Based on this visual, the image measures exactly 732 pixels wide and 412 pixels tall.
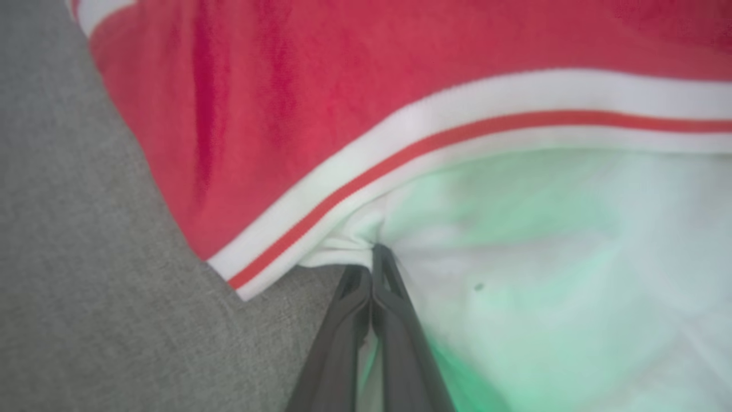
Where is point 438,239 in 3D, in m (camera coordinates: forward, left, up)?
(0.091, -0.024, -0.011)

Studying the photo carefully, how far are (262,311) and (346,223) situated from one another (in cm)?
3.7

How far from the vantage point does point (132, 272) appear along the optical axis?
8.1 cm

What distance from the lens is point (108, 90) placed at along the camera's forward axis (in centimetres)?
8.3

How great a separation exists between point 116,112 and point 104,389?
0.084m

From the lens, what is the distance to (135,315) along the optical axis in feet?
0.265

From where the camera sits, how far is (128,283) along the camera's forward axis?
81mm

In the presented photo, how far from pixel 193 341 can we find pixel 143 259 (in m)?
0.028

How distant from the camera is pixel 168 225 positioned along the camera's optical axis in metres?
0.083

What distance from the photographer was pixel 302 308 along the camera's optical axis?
87 mm

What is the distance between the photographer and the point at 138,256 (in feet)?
0.267

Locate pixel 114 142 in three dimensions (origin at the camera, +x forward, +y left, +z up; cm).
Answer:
(8.2, 7.4, 1.9)

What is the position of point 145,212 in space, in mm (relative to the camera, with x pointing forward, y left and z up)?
(82, 64, -2)

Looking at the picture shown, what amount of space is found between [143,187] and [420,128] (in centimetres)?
8.5

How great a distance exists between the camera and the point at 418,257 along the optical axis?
9.1cm

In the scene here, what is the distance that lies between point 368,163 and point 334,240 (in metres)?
0.026

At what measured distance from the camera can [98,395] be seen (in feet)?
0.266

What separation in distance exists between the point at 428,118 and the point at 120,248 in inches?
3.93
